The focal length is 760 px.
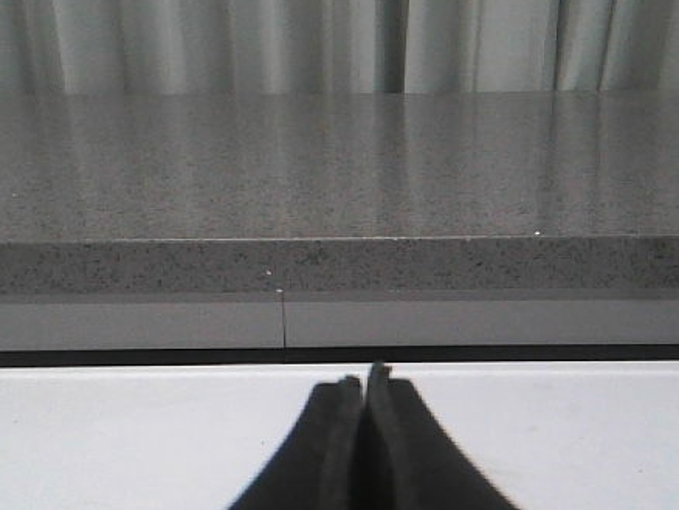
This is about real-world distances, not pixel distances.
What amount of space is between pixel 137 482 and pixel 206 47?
797 millimetres

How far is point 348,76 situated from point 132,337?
0.656 m

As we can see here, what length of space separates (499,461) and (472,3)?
78.5 cm

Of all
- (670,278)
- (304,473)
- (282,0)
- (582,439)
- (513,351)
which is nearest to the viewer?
(304,473)

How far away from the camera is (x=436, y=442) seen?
97mm

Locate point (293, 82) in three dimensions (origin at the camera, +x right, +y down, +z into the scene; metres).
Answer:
(-0.066, -0.249, 1.103)

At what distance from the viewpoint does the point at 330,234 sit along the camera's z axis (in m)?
0.517

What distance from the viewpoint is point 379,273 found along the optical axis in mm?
518

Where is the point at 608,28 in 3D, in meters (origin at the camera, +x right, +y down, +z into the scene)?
(0.375, -0.315, 1.055)

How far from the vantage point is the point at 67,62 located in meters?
1.091

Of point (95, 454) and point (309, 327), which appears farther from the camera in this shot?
point (309, 327)

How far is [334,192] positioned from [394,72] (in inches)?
21.07

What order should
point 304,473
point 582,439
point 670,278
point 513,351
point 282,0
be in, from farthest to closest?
point 282,0, point 513,351, point 670,278, point 582,439, point 304,473

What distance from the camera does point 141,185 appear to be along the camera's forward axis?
64.8cm

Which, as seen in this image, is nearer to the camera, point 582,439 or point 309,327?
point 582,439

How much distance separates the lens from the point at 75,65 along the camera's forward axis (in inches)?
43.07

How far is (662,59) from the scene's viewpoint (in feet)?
3.660

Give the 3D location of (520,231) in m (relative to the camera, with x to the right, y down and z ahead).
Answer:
(0.123, -0.016, 0.514)

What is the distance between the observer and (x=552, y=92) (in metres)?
1.072

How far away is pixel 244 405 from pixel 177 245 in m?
0.116

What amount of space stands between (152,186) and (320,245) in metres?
0.204

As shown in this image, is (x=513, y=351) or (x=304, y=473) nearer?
(x=304, y=473)

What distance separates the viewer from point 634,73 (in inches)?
43.19
